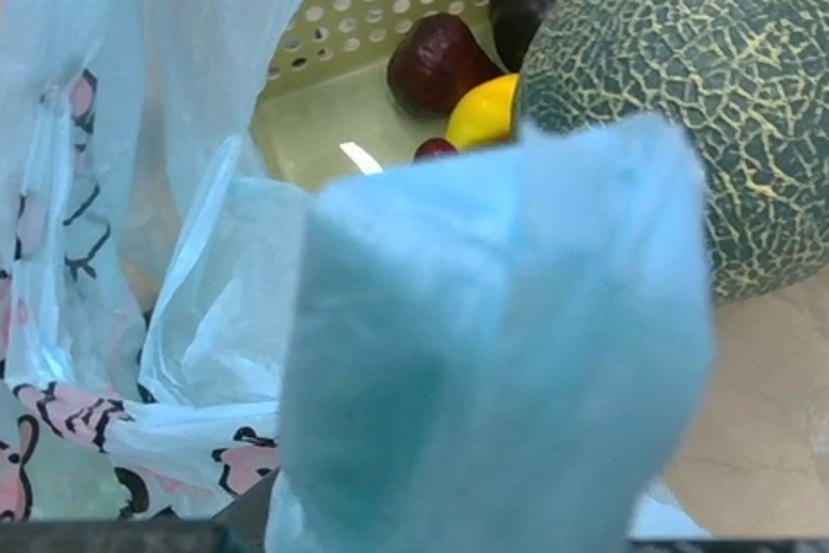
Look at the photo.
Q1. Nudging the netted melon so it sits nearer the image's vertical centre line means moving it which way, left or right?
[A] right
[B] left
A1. B

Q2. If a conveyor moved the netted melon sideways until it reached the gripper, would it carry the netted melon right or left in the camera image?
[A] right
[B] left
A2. B

